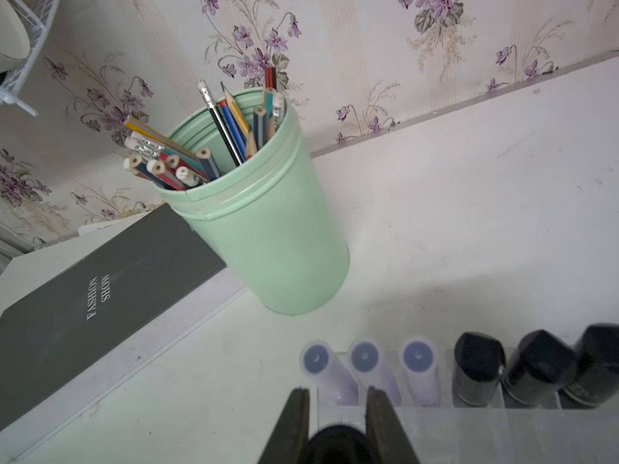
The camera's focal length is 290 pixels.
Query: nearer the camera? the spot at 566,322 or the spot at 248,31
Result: The spot at 566,322.
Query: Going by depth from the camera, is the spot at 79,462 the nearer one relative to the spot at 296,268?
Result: No.
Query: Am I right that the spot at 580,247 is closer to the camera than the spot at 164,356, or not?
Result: Yes.
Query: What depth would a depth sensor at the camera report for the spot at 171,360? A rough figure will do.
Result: 30 cm.
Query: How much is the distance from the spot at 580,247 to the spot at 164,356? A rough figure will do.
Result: 39 cm.
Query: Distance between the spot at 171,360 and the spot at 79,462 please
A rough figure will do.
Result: 10 cm.
